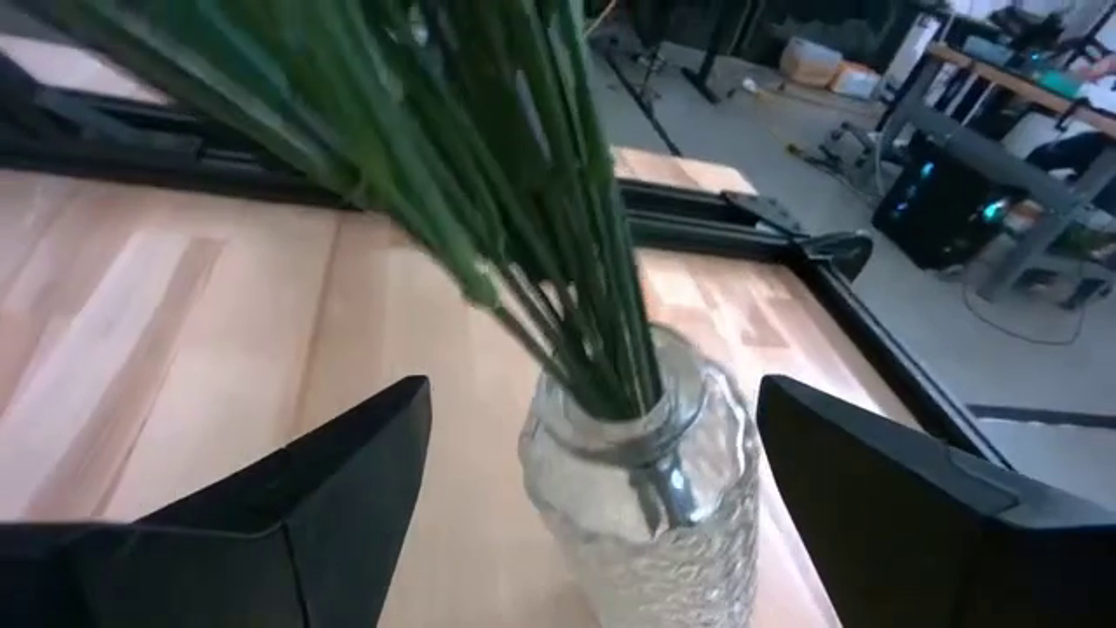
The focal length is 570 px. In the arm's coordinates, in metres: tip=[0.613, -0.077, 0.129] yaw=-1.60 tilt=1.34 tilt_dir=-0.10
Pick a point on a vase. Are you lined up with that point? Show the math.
Vase: pixel (640, 482)
Going straight down, the gripper lands at: (609, 404)
Gap right in the picture ≈ 0.009 m
Gap up in the picture ≈ -0.008 m
Picture right, in the arm's axes = (cos(yaw), sin(yaw)) = (cos(-1.60), sin(-1.60)) = (-0.029, -1.000)
Picture up, in the arm's axes = (-sin(yaw), cos(yaw)) = (1.000, -0.029)
Move = gap right × picture right + gap up × picture up = 0.009 × (-0.029, -1.000) + (-0.008) × (1.000, -0.029) = (-0.008, -0.009) m
New position = tip + move = (0.613, -0.077) + (-0.008, -0.009) = (0.605, -0.086) m
Distance to move = √((-0.008)² + (-0.009)²) = 0.012 m
Lined up (within 0.02 m)? 0.012 < 0.02, so yes
